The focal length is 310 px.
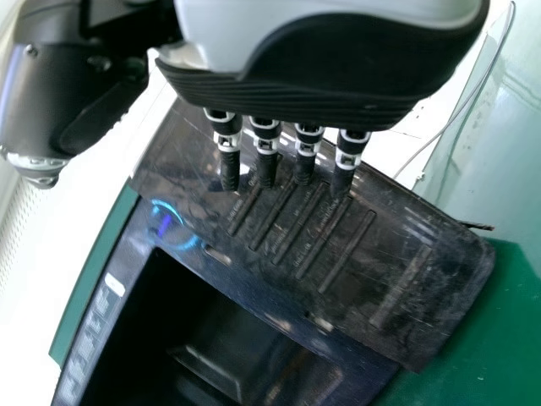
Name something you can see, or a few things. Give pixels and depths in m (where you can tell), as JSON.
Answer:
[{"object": "long raised bar-shaped buttons", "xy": [296, 228], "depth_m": 0.173}, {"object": "glowing blue ring", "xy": [176, 227]}]

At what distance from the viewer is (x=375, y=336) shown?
0.569 feet

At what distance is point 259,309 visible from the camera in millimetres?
191

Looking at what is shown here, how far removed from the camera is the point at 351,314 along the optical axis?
6.86 inches

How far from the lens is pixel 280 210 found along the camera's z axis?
6.68 inches

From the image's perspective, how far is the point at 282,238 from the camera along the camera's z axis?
17.4 centimetres

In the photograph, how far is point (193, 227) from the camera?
180 mm

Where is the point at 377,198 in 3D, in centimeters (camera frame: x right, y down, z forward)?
(5.4, 0.9, 17.1)

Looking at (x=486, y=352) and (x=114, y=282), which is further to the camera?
(x=114, y=282)

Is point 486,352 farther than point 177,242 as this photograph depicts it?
No

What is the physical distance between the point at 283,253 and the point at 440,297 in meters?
0.103

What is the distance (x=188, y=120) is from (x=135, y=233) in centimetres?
8.9

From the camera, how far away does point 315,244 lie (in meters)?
0.173

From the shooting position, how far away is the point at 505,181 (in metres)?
0.240

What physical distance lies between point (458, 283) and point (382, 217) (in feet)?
0.224

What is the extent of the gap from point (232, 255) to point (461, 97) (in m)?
0.599

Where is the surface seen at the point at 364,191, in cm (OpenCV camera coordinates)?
(4.7, 0.5, 17.2)
